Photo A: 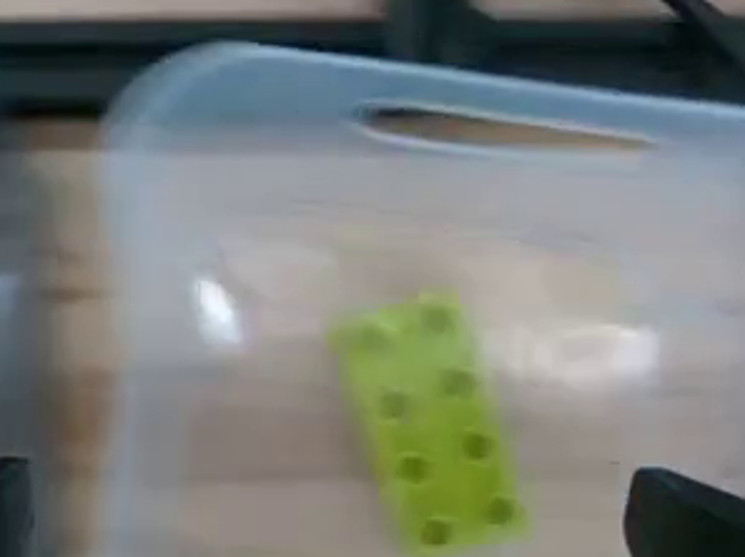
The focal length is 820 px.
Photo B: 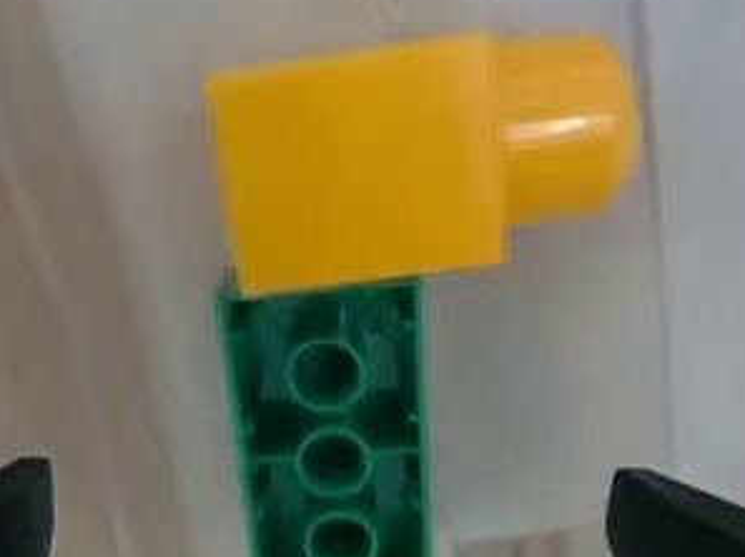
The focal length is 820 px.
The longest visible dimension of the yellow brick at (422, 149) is 59 mm.
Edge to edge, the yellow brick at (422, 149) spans 31 mm.
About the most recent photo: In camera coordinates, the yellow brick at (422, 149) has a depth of 109 mm.
